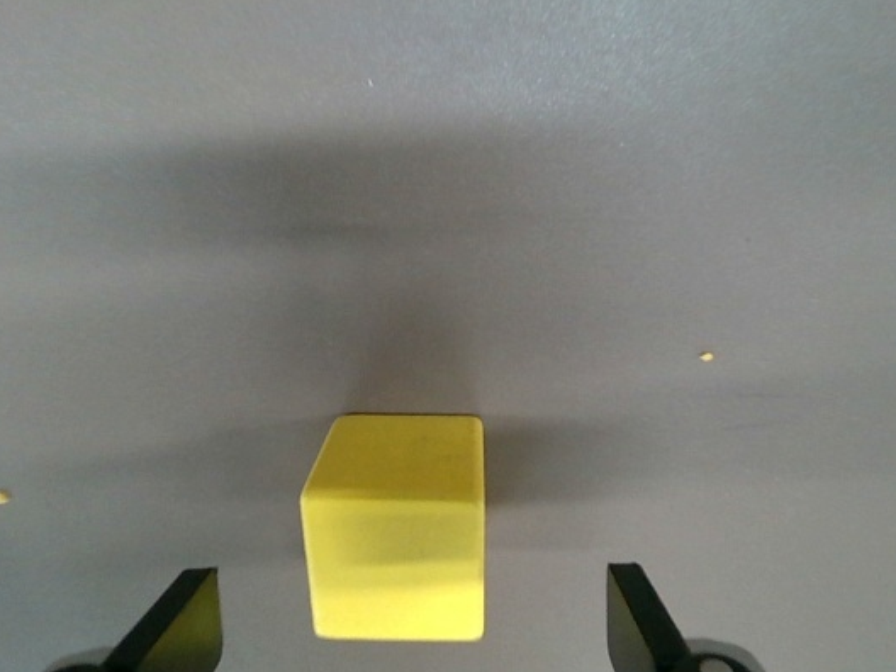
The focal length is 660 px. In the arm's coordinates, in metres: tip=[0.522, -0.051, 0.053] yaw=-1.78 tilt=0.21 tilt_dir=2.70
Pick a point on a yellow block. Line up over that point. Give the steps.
Yellow block: pixel (394, 487)
Where the gripper would land: (420, 535)
Error right in the image: about -0.007 m
Error up in the image: about 0.012 m
Image right, in the arm's axes = (cos(yaw), sin(yaw)) = (cos(-1.78), sin(-1.78)) = (-0.208, -0.978)
Image up, in the arm's axes = (-sin(yaw), cos(yaw)) = (0.978, -0.208)
Move = error right * image right + error up * image up = -0.007 * (-0.208, -0.978) + 0.012 * (0.978, -0.208) = (0.013, 0.004) m
Target = tip + move = (0.522, -0.051) + (0.013, 0.004) = (0.535, -0.047) m
Distance to move = sqrt(0.013^2 + 0.004^2) = 0.014 m
Lined up to begin with (within 0.02 m)? 0.014 < 0.02, so yes
